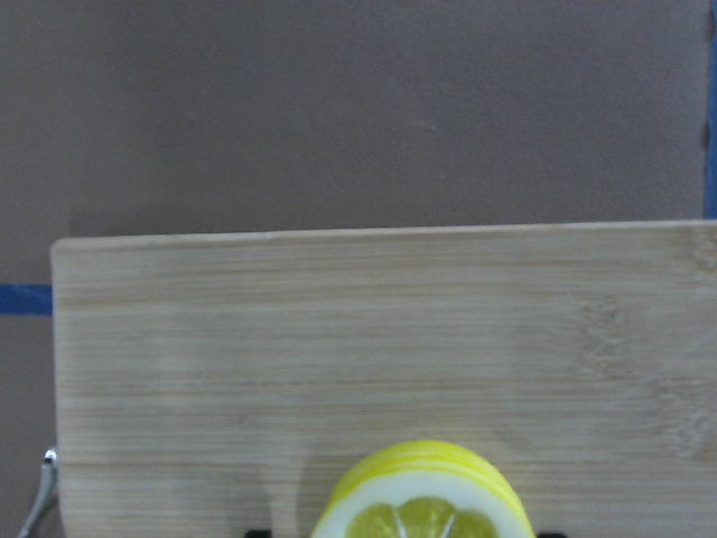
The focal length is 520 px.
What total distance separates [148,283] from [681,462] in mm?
159

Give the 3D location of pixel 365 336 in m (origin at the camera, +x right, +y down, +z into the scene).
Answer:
(0.002, 0.020, 0.147)

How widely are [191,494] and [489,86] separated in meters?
0.152

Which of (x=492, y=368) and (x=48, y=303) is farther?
(x=48, y=303)

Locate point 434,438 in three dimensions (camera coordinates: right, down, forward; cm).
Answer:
(2.1, 4.9, 14.7)

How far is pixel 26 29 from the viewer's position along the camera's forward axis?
0.169m

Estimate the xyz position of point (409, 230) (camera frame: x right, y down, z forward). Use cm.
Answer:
(1.4, -1.1, 14.7)

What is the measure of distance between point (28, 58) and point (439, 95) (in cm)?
13.5

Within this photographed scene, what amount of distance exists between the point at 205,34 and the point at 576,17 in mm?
116

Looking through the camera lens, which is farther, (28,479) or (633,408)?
(28,479)

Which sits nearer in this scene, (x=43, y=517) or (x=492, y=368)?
(x=492, y=368)

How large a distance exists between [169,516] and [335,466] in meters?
0.051

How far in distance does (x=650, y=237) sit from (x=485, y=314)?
0.050m

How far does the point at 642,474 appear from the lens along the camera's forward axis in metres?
0.144

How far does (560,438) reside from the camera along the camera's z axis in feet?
0.476

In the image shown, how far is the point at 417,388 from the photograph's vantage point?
0.482ft

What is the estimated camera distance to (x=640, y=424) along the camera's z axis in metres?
0.144

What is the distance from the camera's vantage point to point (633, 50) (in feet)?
0.517

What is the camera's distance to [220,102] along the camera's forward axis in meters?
0.166

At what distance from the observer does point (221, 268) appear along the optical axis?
0.491 ft

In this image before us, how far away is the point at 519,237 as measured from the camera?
14.5 centimetres
